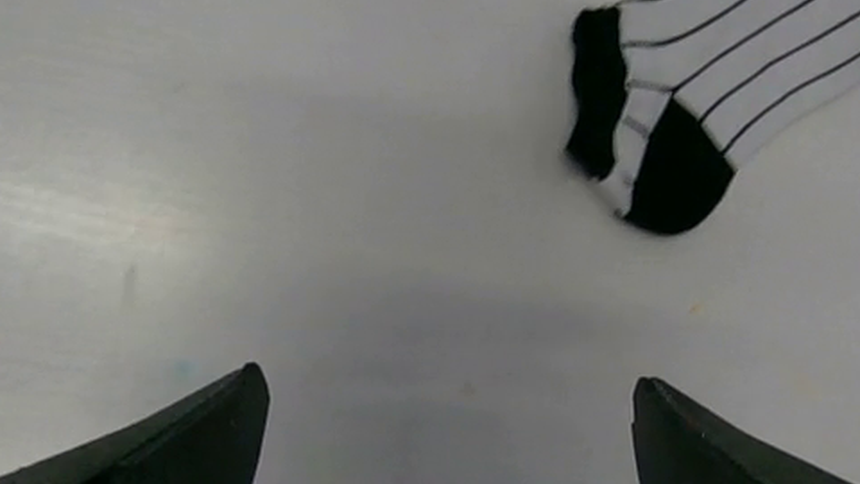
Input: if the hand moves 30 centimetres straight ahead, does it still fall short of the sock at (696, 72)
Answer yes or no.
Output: no
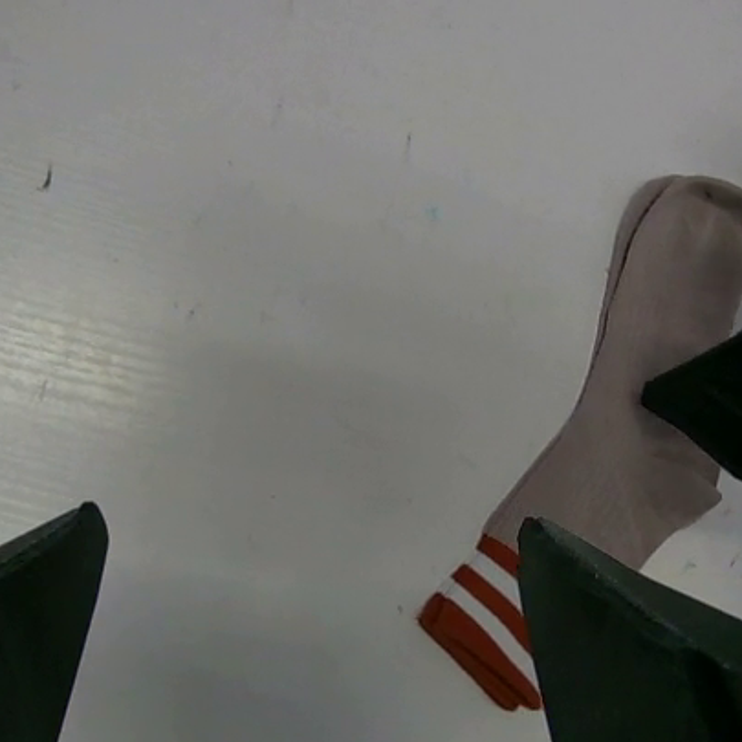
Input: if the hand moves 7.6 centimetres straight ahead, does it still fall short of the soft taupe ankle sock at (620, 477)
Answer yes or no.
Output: yes
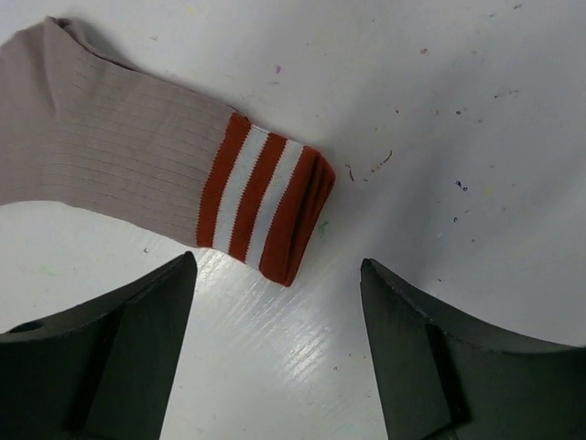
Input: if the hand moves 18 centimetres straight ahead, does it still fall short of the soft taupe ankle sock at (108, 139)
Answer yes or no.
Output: no
